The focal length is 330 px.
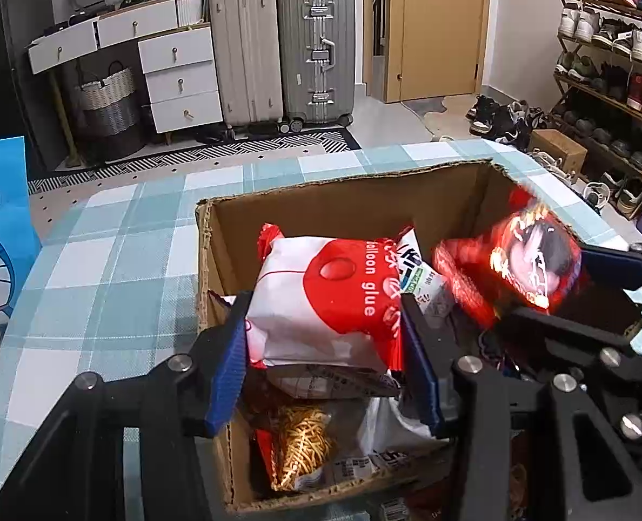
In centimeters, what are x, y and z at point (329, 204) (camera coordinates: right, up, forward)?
(0.7, 4.3, 25.5)

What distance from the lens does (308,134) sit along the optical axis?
2011 millimetres

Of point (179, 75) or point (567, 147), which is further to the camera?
point (179, 75)

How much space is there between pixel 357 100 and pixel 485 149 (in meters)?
2.154

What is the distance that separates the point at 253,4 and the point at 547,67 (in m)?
2.120

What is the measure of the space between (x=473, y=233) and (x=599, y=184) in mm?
1544

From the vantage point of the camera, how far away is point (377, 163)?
1.765ft

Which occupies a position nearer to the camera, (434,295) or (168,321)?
(434,295)

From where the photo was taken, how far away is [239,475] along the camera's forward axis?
0.405 ft

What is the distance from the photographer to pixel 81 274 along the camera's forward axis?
361mm

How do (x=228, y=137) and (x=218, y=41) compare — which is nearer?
(x=218, y=41)

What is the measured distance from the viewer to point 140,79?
5.773 feet

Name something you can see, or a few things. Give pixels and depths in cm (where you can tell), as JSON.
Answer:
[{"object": "open cardboard box", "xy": [337, 194], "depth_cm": 25.0}, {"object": "checked tablecloth", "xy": [120, 264], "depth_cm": 37.6}, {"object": "red Oreo pack", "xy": [515, 269]}, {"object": "shoe rack", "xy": [609, 55]}]

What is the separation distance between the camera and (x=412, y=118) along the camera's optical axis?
2.164m

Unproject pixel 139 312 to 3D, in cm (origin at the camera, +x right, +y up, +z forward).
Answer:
(-19.8, -6.3, 32.5)

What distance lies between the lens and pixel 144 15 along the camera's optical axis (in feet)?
4.289

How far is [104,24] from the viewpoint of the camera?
125.0 centimetres

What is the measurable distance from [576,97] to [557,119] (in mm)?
225
